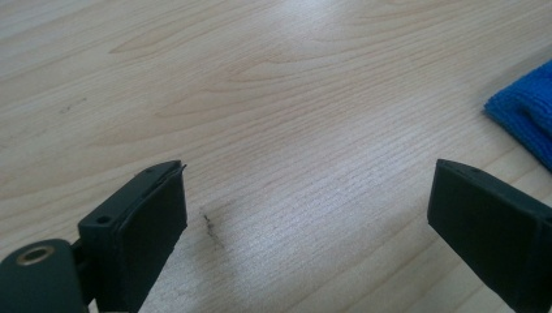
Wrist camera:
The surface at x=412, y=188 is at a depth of 0.12 m.
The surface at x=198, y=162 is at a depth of 0.13 m.
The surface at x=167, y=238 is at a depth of 0.08 m.
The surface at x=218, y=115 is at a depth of 0.14 m.
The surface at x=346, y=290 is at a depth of 0.10 m.
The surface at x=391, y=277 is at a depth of 0.10 m.
